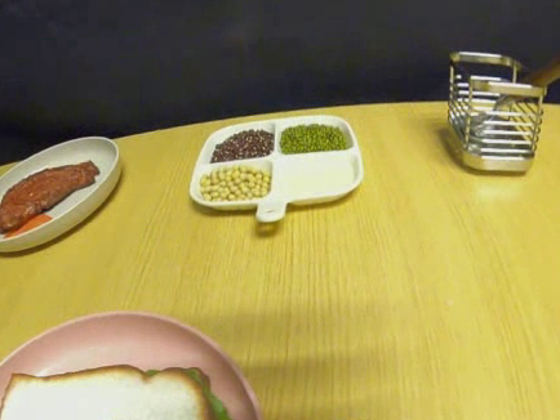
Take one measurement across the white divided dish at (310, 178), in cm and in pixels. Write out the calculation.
Physical size ≈ 16.0 cm
Edge pixels: (190, 182), (360, 157)
Size in pixels = √((360 − 190)² + (182 − 157)²) = 172 px
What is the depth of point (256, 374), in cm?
24.6
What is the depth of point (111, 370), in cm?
21.6
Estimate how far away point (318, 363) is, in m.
0.241
